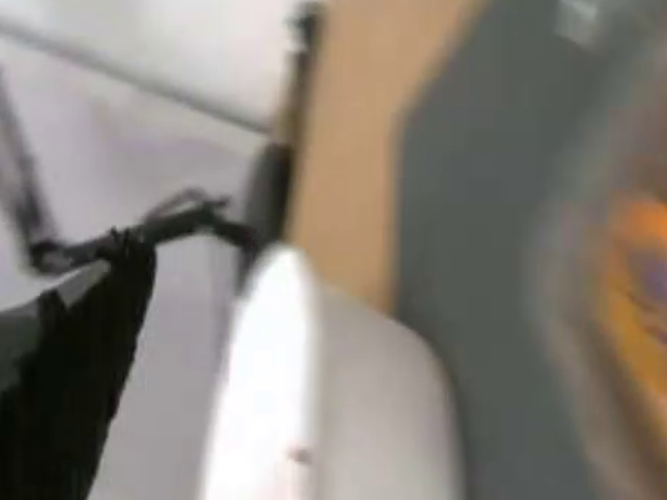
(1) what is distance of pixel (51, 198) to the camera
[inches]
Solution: about 41 inches
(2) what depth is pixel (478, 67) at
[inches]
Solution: about 17 inches
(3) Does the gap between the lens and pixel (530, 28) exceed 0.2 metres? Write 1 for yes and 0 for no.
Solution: 1
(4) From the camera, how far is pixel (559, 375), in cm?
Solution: about 29 centimetres
